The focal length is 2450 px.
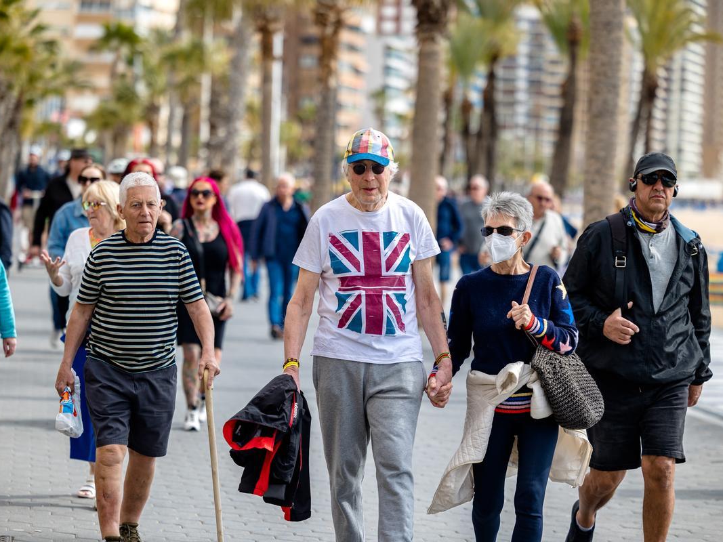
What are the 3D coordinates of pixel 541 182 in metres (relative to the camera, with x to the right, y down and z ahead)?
(1.57, -0.78, 21.49)

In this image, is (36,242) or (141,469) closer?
(141,469)

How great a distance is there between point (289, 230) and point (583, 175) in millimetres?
4929

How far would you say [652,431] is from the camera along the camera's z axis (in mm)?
10916

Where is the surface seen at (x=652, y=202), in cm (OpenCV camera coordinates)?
(131, -31, 1103)

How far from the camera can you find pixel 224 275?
18.5 m

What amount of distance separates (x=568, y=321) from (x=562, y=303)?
85 millimetres

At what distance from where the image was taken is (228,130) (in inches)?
2672

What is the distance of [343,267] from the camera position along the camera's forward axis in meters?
10.2

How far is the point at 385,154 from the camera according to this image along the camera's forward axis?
1025 centimetres

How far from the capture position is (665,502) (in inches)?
428

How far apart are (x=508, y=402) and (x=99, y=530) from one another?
301 cm

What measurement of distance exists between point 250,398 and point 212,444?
1001 centimetres

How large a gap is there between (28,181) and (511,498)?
37382 millimetres

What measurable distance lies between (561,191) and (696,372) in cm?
5206

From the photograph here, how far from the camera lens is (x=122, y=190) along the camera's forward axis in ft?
36.7

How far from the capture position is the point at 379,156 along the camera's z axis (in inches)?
399

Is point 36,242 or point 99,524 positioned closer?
point 99,524

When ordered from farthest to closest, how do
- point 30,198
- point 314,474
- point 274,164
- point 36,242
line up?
point 274,164 > point 30,198 > point 36,242 > point 314,474

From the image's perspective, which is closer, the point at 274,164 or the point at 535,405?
the point at 535,405

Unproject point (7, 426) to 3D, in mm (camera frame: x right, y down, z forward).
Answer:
(-2565, 1125, 17730)

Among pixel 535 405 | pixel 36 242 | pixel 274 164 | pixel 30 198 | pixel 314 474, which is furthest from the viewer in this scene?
pixel 274 164

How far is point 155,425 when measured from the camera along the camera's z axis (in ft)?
36.4
